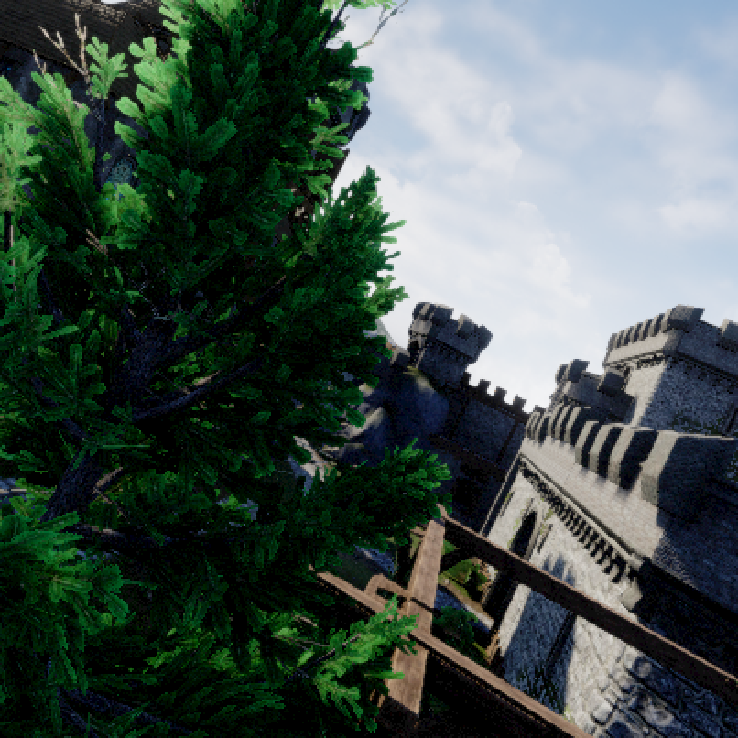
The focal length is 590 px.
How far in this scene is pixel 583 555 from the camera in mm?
22522

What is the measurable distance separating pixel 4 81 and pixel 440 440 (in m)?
55.1

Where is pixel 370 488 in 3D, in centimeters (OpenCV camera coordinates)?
(-1, 51, 267)

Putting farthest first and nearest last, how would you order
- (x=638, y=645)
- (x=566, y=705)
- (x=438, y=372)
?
(x=438, y=372) → (x=566, y=705) → (x=638, y=645)

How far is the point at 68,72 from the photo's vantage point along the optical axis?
57.6ft

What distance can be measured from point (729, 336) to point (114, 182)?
142 ft

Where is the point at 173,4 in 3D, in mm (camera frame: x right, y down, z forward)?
(-845, -1573, 2295)

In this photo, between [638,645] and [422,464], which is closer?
[422,464]

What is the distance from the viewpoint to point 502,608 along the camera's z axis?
99.3 feet

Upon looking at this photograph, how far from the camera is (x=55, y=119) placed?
2547 mm

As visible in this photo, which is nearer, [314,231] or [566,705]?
[314,231]

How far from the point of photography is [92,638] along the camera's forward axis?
76.3 inches

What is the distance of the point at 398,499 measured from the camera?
260cm

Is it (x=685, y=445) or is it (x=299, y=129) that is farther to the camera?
(x=685, y=445)

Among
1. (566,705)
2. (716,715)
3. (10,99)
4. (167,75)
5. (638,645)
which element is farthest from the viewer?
(566,705)

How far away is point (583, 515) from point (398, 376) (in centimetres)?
3655

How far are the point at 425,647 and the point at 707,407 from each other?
154 feet

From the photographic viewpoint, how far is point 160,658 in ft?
13.6

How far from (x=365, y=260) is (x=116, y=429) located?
1.19 m

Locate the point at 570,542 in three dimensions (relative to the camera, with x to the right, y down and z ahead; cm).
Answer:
(777, 663, 2483)

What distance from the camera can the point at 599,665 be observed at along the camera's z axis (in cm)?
1701

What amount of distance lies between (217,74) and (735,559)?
1592 centimetres

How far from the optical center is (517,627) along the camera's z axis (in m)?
26.9
